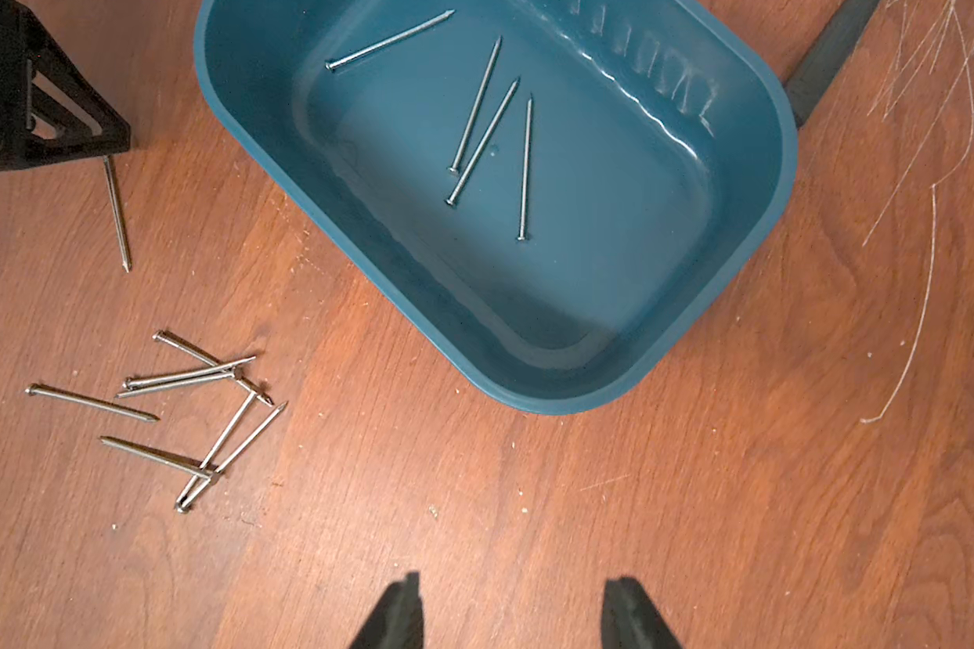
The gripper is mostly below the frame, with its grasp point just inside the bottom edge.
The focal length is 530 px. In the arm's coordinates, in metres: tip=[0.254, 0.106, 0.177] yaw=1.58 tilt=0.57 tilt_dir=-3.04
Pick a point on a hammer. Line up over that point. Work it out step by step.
Hammer: at (836, 33)
Going straight down, the gripper lands at: (546, 467)
Offset right in the image ≈ 0.141 m
Offset up in the image ≈ 0.197 m
Image right, in the arm's axes = (cos(yaw), sin(yaw)) = (cos(1.58), sin(1.58)) = (-0.009, 1.000)
Image up, in the arm's axes = (-sin(yaw), cos(yaw)) = (-1.000, -0.009)
Move = offset right × image right + offset up × image up = 0.141 × (-0.009, 1.000) + 0.197 × (-1.000, -0.009) = (-0.198, 0.139) m
Target = tip + move = (0.254, 0.106) + (-0.198, 0.139) = (0.056, 0.245) m
Length of the move = √((-0.198)² + 0.139²) = 0.242 m
Lined up already (within 0.02 m)? 0.242 ≥ 0.02, so no
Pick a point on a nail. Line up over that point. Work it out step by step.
Nail: at (37, 388)
Going straight down, the gripper lands at: (546, 467)
Offset right in the image ≈ -0.273 m
Offset up in the image ≈ 0.032 m
Image right, in the arm's axes = (cos(yaw), sin(yaw)) = (cos(1.58), sin(1.58)) = (-0.009, 1.000)
Image up, in the arm's axes = (-sin(yaw), cos(yaw)) = (-1.000, -0.009)
Move = offset right × image right + offset up × image up = -0.273 × (-0.009, 1.000) + 0.032 × (-1.000, -0.009) = (-0.030, -0.273) m
Target = tip + move = (0.254, 0.106) + (-0.030, -0.273) = (0.224, -0.167) m
Length of the move = √((-0.030)² + (-0.273)²) = 0.275 m
Lined up already (within 0.02 m)? 0.275 ≥ 0.02, so no
